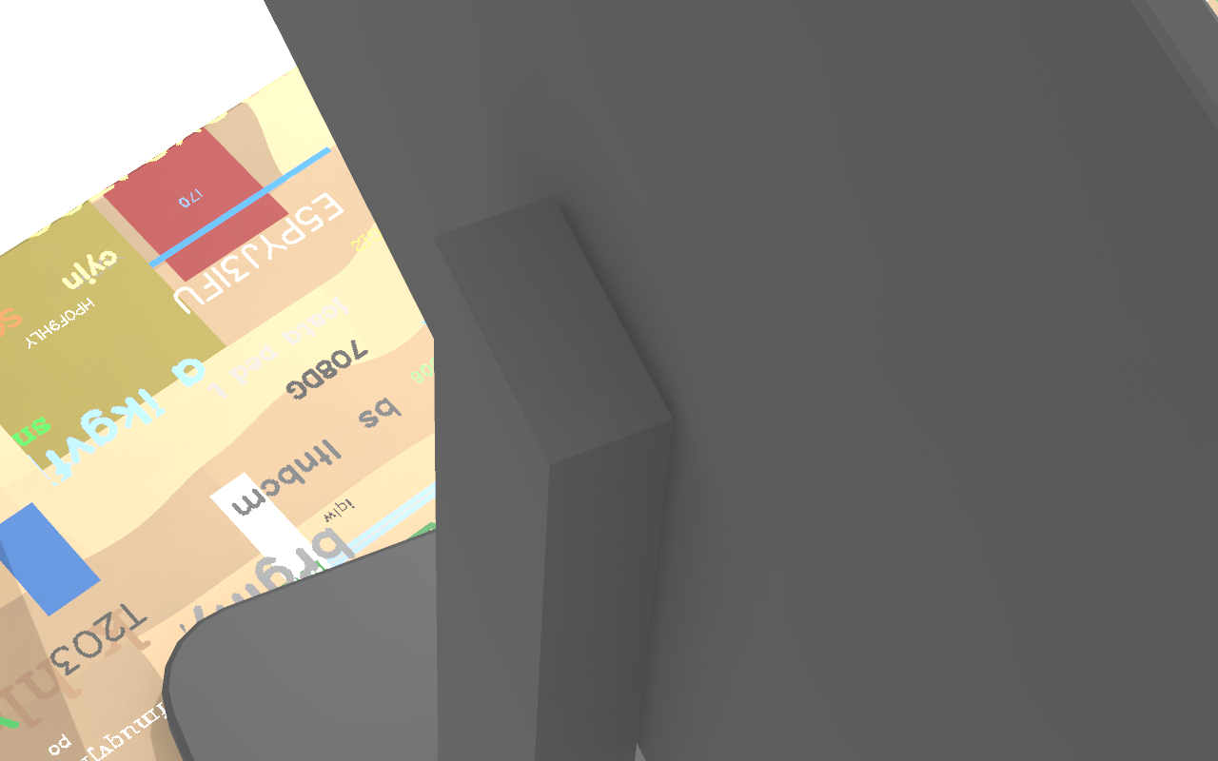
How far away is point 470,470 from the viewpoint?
65.1 cm

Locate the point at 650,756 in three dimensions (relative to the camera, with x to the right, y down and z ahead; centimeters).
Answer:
(0.9, 8.3, 70.6)

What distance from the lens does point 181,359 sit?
92.3 cm

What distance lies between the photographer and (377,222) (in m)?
0.78

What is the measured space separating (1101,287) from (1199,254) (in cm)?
3.0

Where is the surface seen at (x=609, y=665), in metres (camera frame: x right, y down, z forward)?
(0.000, 0.060, 0.667)

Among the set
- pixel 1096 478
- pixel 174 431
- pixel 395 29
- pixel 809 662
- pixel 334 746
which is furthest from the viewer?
pixel 174 431

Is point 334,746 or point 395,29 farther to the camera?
point 334,746

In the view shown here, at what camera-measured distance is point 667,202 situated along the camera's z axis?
1.813 feet

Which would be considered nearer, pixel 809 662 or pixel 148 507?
pixel 809 662

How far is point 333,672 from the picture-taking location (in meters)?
0.86

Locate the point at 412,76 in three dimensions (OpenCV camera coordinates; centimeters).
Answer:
(-4.3, -6.6, 69.7)

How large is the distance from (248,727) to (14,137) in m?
1.31

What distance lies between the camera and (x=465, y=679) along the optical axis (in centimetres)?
73.4

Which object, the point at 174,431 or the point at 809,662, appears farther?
the point at 174,431

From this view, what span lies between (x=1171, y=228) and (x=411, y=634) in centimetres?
51.8

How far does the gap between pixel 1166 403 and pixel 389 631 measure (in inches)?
19.68

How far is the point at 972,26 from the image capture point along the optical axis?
40.5cm

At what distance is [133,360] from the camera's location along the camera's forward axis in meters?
0.92

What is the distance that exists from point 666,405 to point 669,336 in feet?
0.07

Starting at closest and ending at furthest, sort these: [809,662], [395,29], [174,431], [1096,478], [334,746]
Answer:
1. [1096,478]
2. [809,662]
3. [395,29]
4. [334,746]
5. [174,431]

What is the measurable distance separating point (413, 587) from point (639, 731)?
179 mm

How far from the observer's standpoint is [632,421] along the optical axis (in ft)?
1.94
